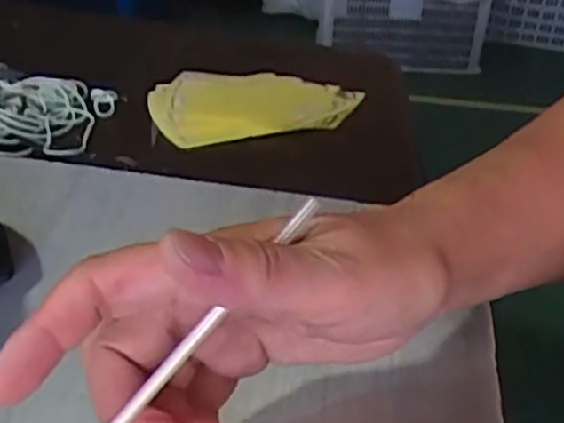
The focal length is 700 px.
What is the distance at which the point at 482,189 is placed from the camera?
0.28 meters

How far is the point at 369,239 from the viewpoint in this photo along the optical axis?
22.1 cm

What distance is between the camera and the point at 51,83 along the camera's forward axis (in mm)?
584

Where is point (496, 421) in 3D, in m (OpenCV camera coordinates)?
(0.089, 0.087, 0.292)

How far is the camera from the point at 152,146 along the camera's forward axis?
50.5 centimetres

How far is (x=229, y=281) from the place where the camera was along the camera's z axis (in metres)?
0.19

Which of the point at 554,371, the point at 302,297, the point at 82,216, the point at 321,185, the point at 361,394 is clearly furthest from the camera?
the point at 321,185

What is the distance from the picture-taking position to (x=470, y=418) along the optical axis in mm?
294

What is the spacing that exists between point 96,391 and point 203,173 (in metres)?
0.31

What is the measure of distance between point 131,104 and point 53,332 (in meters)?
0.40

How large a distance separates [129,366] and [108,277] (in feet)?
0.11

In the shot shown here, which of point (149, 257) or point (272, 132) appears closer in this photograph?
point (149, 257)

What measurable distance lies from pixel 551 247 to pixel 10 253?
27.4 cm

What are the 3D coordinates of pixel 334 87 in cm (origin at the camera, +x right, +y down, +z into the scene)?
(4.2, -10.0, 56.6)

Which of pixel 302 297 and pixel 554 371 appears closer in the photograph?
pixel 302 297

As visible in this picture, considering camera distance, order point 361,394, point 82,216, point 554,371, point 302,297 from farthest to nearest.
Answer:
point 554,371 → point 82,216 → point 361,394 → point 302,297

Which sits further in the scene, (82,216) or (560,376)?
(560,376)

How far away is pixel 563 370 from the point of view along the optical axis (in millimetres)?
500

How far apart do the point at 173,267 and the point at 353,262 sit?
0.06 meters

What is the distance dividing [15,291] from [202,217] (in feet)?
0.43

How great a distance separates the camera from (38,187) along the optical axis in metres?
0.45

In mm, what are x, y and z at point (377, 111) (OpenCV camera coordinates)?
(80, -84, 592)

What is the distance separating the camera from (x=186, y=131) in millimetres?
514
